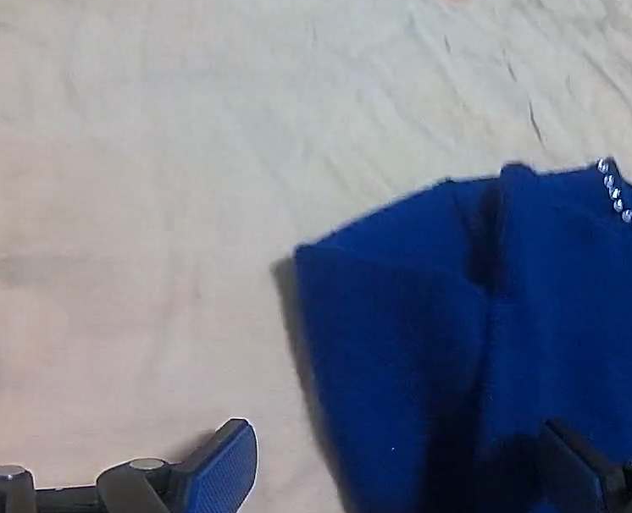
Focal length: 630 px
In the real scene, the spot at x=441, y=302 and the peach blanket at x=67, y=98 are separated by 0.15 m, point to point.
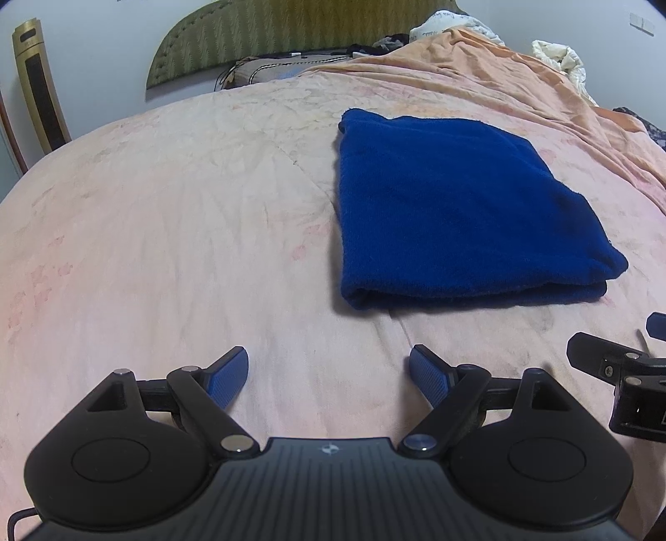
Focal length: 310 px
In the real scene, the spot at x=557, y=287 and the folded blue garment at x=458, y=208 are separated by 0.09 m, point to point.
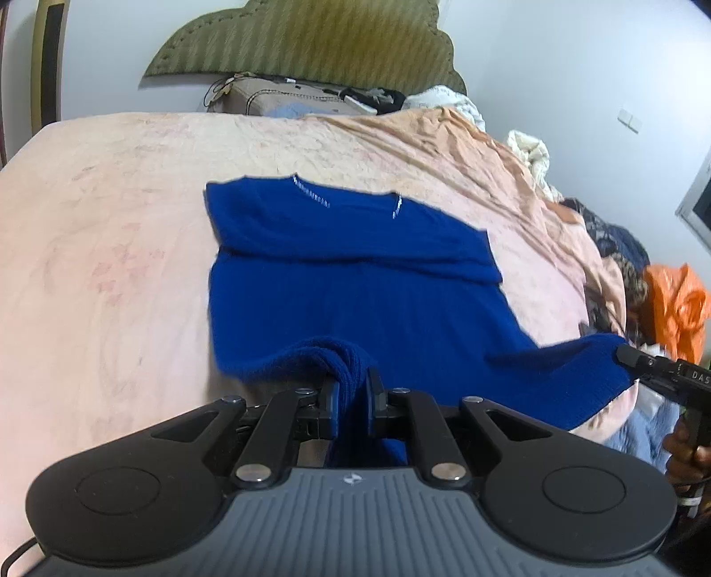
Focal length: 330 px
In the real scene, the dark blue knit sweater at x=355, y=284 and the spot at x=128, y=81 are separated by 1.43 m, point to point.
